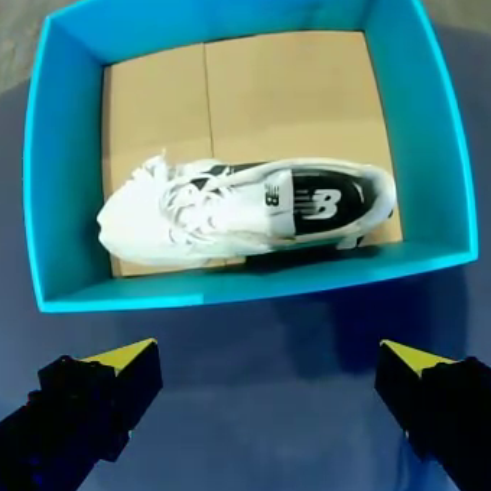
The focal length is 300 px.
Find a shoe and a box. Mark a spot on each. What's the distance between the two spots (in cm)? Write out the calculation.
Shoe: pixel (194, 213), depth ≈ 25.0 cm
Box: pixel (213, 2), depth ≈ 25.2 cm
Difference in the image plane ≈ 23.1 cm
Depth difference = 25.2 - 25.0 = 0.2 cm
Straight-line distance = √(difference in the image plane² + depth difference²) = √(23.1² + 0.2²) = 23.1 cm
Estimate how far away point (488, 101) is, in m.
0.343
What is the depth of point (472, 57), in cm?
34.1
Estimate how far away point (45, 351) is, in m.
0.343
